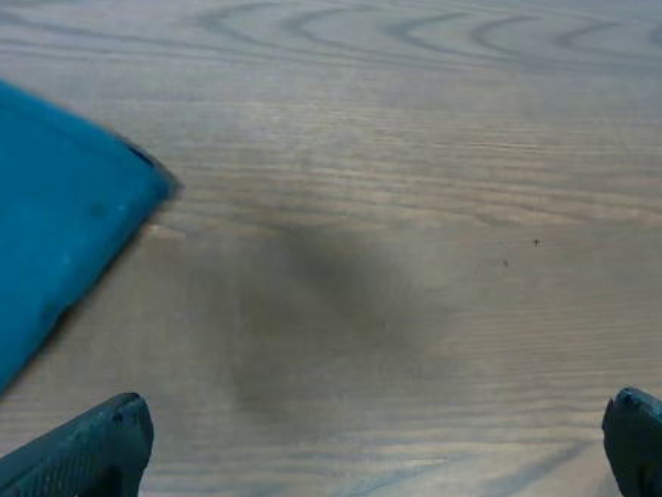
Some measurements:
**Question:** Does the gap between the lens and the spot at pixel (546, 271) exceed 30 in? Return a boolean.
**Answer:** False

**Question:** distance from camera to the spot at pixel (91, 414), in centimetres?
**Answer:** 8.5

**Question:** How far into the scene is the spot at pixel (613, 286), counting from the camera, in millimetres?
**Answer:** 388

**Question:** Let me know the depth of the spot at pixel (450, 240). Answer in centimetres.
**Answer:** 39.9

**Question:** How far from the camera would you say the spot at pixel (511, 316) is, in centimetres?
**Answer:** 37.0

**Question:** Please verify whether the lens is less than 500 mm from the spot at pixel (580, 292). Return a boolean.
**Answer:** True

